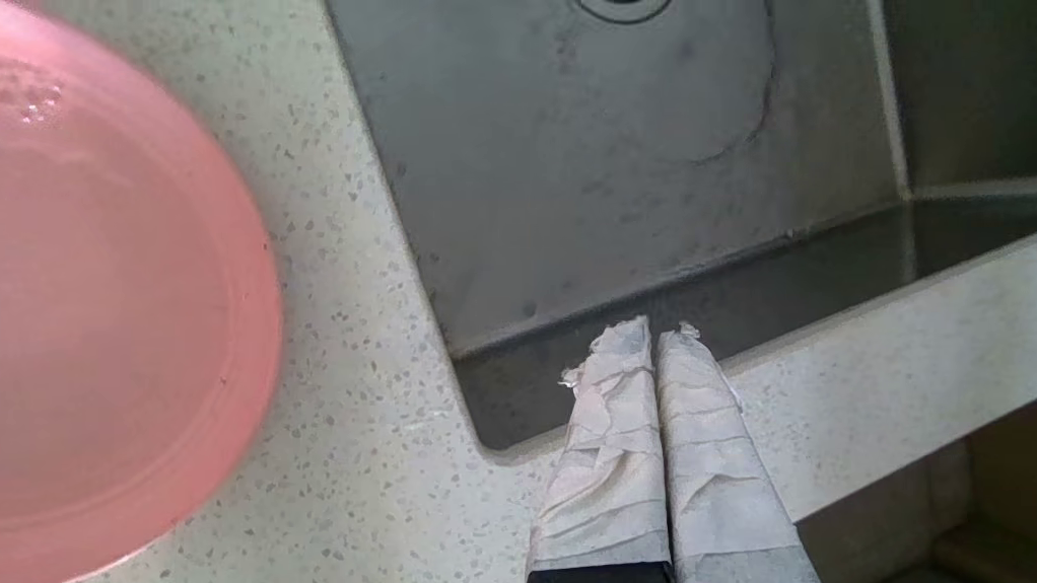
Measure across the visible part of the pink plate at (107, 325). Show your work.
True size ~ 17.3 cm
Opposite edges: (107, 51), (107, 567)
Apparent size = 567 - 51 = 516 px
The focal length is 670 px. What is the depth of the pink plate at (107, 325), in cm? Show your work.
Distance = focal length * true size / apparent size = 670 * 17.3 / 516 = 22.5 cm
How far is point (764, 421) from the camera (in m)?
0.35
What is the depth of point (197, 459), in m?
0.24
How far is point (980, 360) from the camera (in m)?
0.40
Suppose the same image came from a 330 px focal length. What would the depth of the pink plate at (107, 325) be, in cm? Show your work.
Distance = focal length * true size / apparent size = 330 * 17.3 / 516 = 11.1 cm
